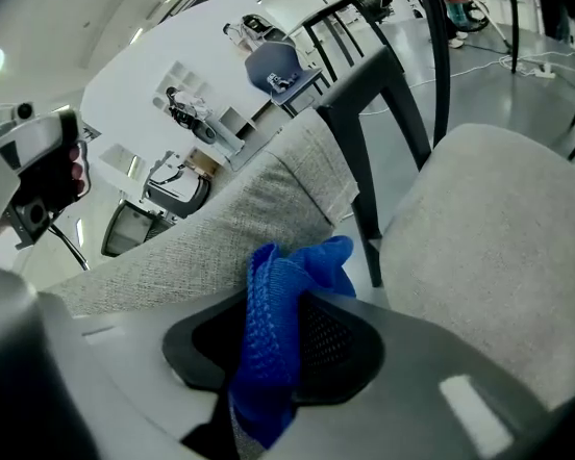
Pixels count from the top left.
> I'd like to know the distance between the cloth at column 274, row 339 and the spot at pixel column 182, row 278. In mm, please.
62 mm
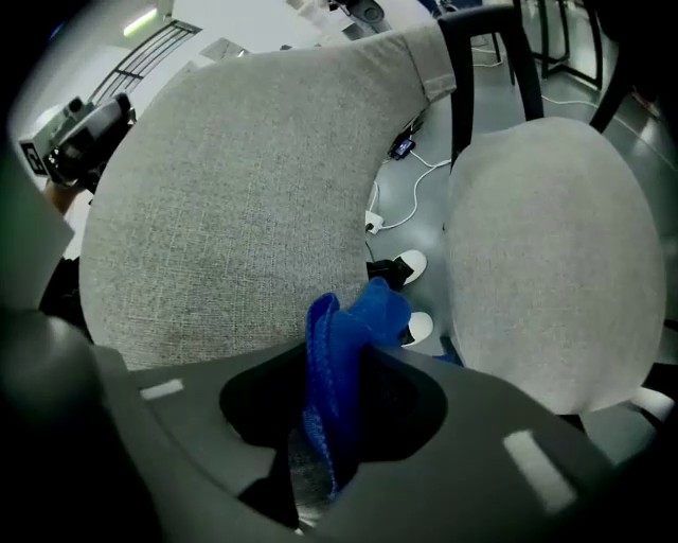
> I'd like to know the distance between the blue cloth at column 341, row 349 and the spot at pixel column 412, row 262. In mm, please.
596 mm
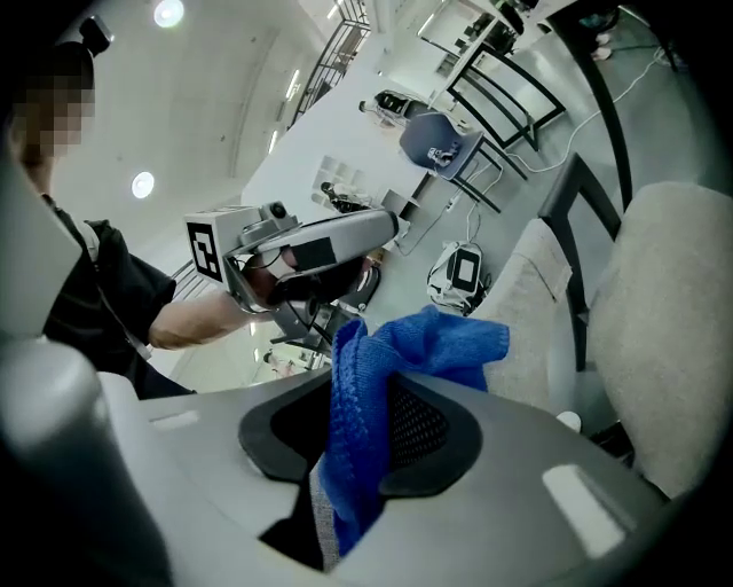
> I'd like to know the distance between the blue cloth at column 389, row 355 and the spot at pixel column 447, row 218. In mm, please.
1914 mm
